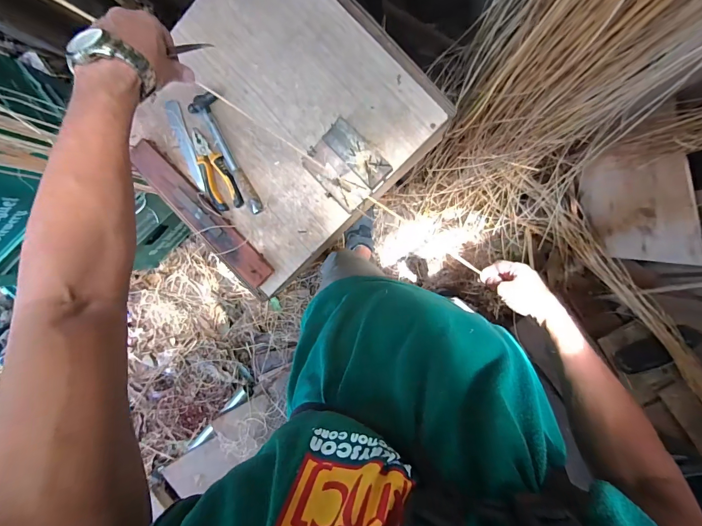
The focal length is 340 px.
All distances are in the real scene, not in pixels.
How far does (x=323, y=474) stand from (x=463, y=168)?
114.6 cm

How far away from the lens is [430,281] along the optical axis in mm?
1317

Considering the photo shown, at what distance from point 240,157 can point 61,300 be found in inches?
16.82

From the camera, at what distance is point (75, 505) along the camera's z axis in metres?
0.17

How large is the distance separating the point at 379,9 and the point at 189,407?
1.67 metres

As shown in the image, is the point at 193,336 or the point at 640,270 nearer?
the point at 640,270

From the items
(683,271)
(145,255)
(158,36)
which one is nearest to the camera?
(158,36)

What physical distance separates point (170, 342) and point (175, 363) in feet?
0.31

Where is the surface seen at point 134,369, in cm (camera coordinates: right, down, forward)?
(-95.5, 47.1, 149.5)

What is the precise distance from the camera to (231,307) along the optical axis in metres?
1.42

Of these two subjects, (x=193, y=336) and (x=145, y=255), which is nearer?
(x=145, y=255)

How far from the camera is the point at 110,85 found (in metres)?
0.32

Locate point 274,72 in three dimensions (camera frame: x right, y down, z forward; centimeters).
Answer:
(-13.8, -34.6, 61.6)

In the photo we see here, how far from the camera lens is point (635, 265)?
3.488 ft

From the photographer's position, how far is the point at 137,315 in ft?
4.75

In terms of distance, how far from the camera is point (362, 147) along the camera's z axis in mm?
577

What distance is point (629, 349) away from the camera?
1142 mm

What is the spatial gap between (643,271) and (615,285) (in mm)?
91

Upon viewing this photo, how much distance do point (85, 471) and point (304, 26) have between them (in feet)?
2.23

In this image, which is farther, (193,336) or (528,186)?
(193,336)

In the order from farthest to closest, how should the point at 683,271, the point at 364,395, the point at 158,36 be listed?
the point at 683,271, the point at 158,36, the point at 364,395

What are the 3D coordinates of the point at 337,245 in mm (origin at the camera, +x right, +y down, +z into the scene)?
(-52, -67, 1332)

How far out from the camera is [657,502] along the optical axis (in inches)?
12.84
